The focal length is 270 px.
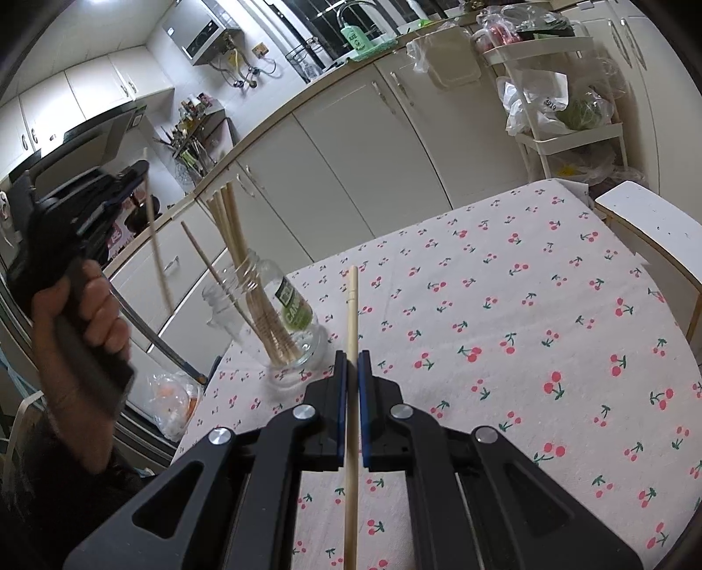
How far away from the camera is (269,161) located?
3.400 ft

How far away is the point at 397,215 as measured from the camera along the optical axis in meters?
1.10

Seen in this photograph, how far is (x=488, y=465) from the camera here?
5.4 centimetres

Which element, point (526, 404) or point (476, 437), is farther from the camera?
point (526, 404)

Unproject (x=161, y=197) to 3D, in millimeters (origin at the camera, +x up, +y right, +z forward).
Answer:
(711, -1410, 1521)

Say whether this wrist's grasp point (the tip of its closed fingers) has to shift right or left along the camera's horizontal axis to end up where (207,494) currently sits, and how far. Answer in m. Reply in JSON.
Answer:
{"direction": "left", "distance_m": 0.035}

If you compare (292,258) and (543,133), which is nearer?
(543,133)

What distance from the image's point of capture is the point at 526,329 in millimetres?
162

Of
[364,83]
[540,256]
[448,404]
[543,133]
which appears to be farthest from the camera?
[364,83]

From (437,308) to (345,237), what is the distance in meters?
1.07

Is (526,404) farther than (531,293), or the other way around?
(531,293)

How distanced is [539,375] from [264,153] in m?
1.21

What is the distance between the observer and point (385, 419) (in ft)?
0.26

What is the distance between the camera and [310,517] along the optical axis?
0.14 m

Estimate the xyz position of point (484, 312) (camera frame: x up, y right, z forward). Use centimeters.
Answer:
(-1.5, 10.3, 19.5)

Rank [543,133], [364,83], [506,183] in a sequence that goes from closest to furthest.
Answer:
[543,133] < [364,83] < [506,183]

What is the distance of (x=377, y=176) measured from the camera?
99.7 centimetres

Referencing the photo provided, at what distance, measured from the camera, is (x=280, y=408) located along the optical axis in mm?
241

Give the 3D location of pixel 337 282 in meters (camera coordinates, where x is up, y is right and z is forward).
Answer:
(0.015, -0.020, 0.355)

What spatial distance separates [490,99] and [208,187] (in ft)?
4.37

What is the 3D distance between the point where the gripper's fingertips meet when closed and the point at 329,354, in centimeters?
13.8

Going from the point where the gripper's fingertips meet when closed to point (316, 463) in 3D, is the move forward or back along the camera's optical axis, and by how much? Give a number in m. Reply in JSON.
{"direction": "back", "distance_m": 0.062}

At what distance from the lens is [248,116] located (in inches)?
53.79

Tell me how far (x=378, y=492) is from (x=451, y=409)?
72mm

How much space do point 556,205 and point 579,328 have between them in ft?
0.51

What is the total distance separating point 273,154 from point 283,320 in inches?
40.41

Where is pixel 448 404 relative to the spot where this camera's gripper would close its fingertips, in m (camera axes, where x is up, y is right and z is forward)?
(-0.036, 0.062, 0.031)
